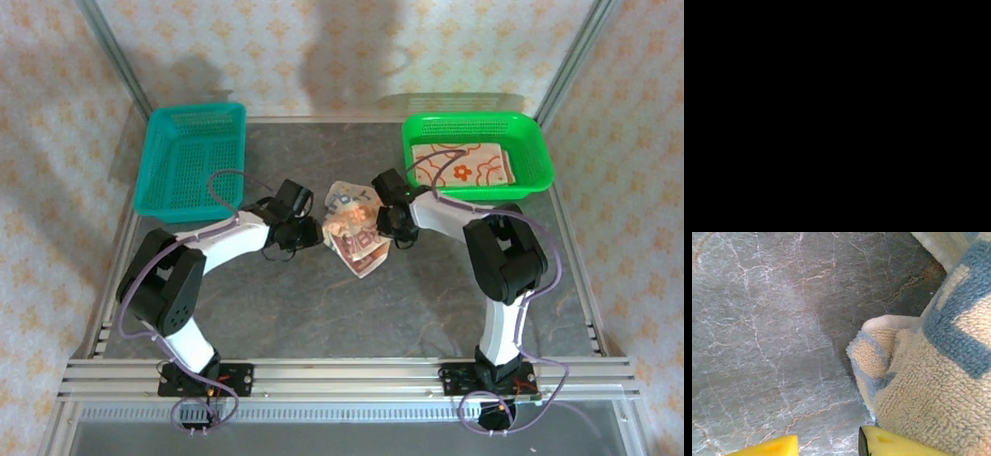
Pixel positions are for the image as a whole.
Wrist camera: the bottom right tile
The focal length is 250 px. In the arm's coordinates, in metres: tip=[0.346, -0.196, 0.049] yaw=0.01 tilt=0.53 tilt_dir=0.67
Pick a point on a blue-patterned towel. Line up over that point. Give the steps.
Blue-patterned towel: at (957, 378)
Where the gripper would land: (797, 407)
Error right in the picture ≈ 0.037 m
Error up in the picture ≈ 0.024 m
Picture right, in the arm's axes = (cos(yaw), sin(yaw)) = (cos(0.01), sin(0.01)) = (1.000, 0.010)
Picture up, in the arm's axes = (-sin(yaw), cos(yaw)) = (-0.010, 1.000)
Move = error right × picture right + error up × picture up = 0.037 × (1.000, 0.010) + 0.024 × (-0.010, 1.000) = (0.037, 0.024) m
New position = tip + move = (0.346, -0.196) + (0.037, 0.024) = (0.383, -0.172) m
Length of the move = √(0.037² + 0.024²) = 0.044 m
Lined up before the move (within 0.02 m)? 0.044 ≥ 0.02, so no
